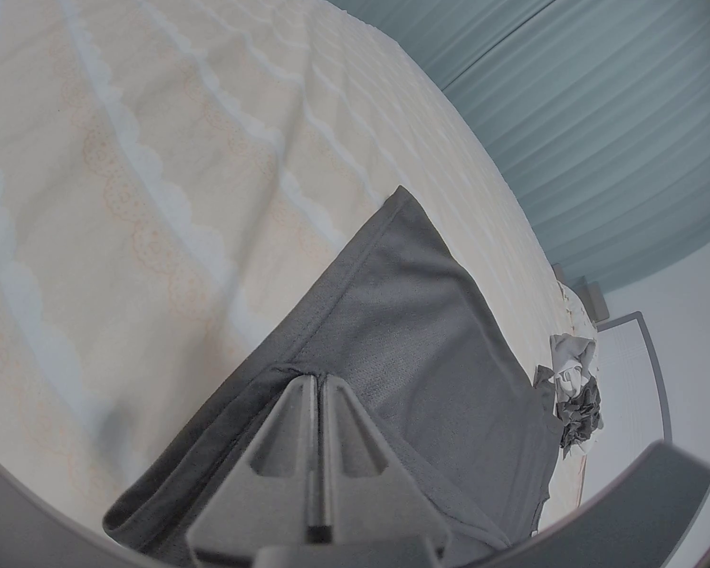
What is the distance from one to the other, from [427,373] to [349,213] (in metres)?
0.126

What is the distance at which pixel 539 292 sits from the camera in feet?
2.120

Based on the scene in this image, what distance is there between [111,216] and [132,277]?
0.098ft

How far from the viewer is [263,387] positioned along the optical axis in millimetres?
92

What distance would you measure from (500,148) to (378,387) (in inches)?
63.18

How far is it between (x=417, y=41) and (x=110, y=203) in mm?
1700

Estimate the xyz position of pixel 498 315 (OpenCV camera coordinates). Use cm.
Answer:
(19.7, 4.6, 32.3)

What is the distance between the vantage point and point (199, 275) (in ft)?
0.309

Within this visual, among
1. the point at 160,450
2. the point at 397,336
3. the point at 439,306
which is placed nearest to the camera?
the point at 160,450

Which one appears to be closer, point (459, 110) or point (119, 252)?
point (119, 252)

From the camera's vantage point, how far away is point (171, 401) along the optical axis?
74mm

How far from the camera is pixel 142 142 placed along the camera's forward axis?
85mm

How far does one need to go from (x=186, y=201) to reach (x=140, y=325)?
0.062m

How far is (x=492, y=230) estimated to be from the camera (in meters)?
0.453

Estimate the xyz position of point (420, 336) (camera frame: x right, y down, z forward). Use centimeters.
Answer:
(4.6, 3.7, 17.3)

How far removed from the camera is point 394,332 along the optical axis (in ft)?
0.514

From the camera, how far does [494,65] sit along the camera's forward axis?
0.947 meters

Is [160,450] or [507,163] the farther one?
[507,163]

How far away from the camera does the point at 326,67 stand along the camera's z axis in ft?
0.800

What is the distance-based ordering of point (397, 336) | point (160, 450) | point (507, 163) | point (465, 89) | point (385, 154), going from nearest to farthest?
1. point (160, 450)
2. point (397, 336)
3. point (385, 154)
4. point (465, 89)
5. point (507, 163)

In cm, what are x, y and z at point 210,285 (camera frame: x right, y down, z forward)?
(-6.3, 0.2, 9.7)

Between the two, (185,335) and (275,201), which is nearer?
(185,335)

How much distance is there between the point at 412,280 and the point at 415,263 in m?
0.017
